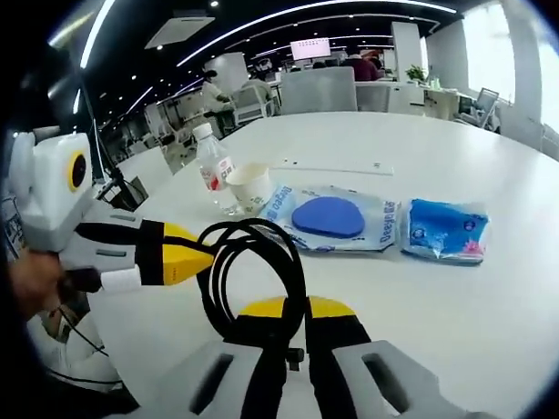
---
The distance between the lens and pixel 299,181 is 41.5 centimeters.
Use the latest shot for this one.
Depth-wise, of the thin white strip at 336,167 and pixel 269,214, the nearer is pixel 269,214.
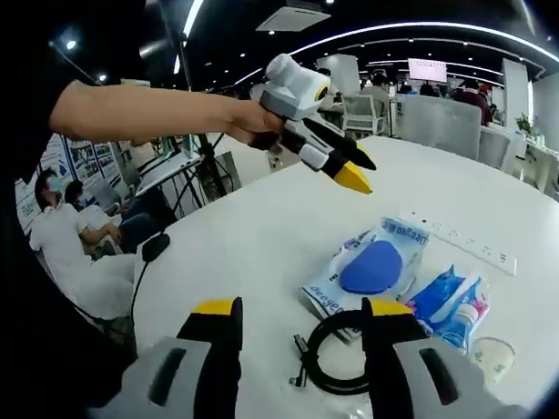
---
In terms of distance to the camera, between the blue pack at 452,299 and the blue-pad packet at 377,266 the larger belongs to the blue-pad packet.
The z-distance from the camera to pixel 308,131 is 22.0 centimeters.
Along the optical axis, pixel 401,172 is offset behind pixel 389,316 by 45.1 centimeters.
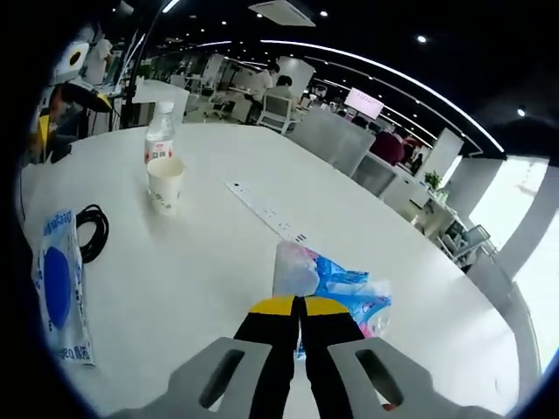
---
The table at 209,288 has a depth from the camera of 21.7 centimeters.
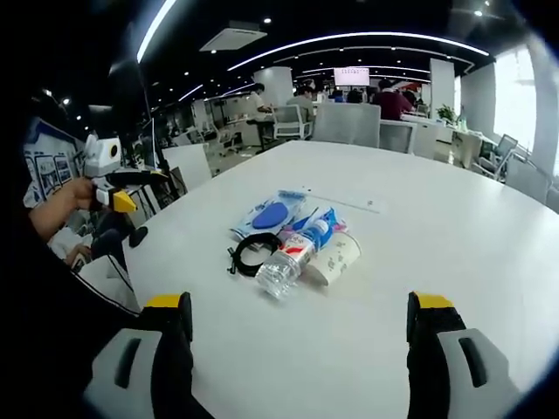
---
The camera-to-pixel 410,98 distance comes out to 361.8 centimeters.
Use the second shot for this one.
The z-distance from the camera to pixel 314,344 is 18.6 centimeters.
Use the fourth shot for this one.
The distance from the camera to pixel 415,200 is 49.7 centimeters.
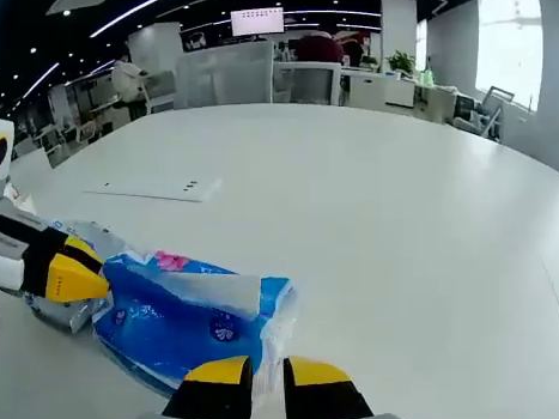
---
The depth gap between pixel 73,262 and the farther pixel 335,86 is 94.8 centimeters.
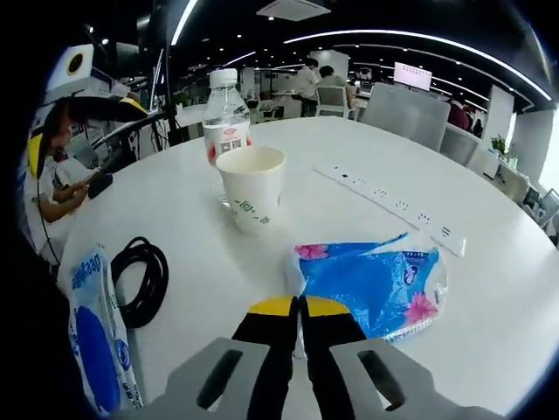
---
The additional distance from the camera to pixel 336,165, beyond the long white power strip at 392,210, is 11.9 centimeters.
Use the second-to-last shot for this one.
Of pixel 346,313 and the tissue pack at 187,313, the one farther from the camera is pixel 346,313.
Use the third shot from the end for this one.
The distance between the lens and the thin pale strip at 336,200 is 54.7 centimeters.
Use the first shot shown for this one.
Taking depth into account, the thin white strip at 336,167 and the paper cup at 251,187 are 22.6 centimeters apart.
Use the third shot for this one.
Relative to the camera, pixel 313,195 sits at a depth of 54.9 centimeters.
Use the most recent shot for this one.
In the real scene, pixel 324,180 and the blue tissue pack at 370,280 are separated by 21.6 centimeters, point to point.
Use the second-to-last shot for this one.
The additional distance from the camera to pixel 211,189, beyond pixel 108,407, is 23.7 centimeters.
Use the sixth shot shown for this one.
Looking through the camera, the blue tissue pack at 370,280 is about 14.5 centimeters away.
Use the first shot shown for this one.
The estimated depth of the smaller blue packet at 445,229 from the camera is 19.5 centimeters.
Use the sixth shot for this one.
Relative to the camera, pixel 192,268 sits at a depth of 17.1 centimeters.
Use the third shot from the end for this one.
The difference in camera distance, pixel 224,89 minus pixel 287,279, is 464.4 centimeters.
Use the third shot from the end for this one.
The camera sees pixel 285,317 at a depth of 27.8 centimeters.
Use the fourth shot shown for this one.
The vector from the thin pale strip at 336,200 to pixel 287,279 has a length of 31.9 centimeters.
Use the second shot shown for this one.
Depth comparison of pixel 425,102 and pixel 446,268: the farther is pixel 425,102.
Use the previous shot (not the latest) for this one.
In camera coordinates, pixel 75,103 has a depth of 349.4 centimeters.
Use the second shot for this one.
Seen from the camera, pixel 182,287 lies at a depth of 32.5 centimeters.
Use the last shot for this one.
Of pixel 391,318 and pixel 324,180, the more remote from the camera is pixel 324,180.
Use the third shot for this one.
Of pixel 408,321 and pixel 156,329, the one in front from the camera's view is pixel 156,329.
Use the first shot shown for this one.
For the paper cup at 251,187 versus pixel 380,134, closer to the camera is the paper cup at 251,187.
